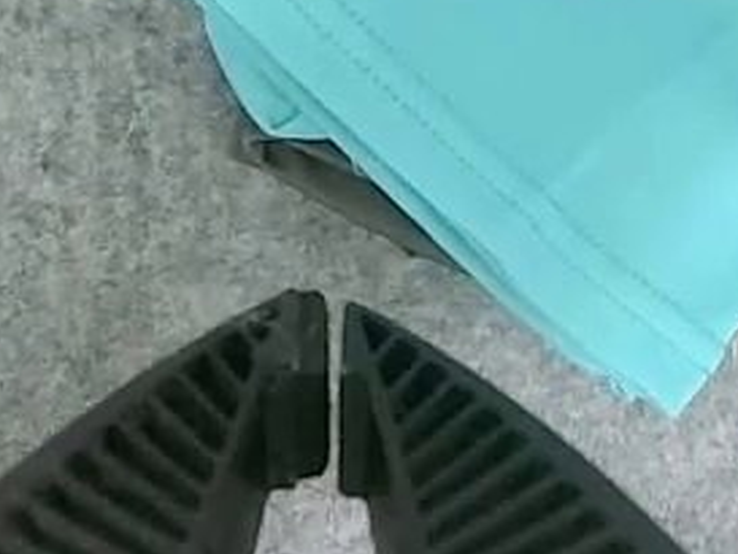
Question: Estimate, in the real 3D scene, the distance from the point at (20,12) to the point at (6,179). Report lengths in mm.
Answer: A string stretched from the point at (20,12) to the point at (6,179) would measure 37 millimetres.

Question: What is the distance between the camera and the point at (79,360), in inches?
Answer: The camera sees the point at (79,360) at a depth of 11.1 inches.

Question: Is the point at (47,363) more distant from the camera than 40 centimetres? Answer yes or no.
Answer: No

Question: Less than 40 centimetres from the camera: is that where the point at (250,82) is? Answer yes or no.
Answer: Yes

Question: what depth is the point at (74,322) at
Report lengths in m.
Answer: The point at (74,322) has a depth from the camera of 0.280 metres.

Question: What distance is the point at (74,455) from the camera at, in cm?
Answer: The camera sees the point at (74,455) at a depth of 11.0 centimetres.

